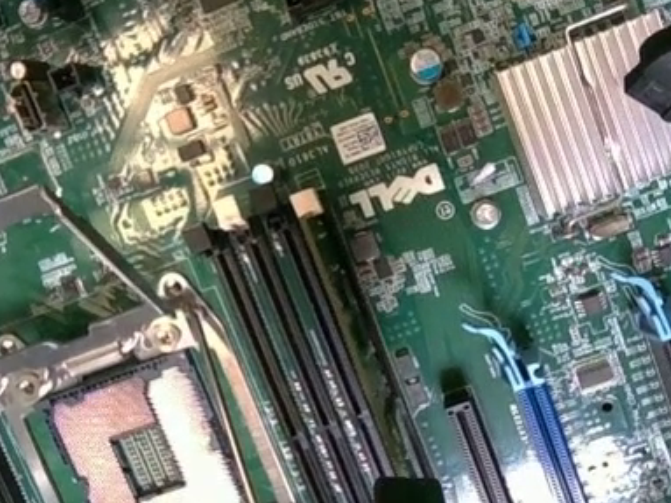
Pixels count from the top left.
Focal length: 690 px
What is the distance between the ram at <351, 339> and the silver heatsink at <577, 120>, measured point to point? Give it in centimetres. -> Around 8.6 cm.
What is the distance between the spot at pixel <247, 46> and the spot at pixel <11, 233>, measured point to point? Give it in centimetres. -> Around 9.2 cm.
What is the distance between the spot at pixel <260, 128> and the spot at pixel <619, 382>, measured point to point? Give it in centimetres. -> Around 12.8 cm.
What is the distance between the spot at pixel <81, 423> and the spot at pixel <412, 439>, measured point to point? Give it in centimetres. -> Around 10.2 cm.
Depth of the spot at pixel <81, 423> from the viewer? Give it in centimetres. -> Around 21.5 cm.
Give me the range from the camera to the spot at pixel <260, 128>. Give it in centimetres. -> Around 19.8 cm.
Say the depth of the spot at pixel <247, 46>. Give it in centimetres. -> Around 19.5 cm.
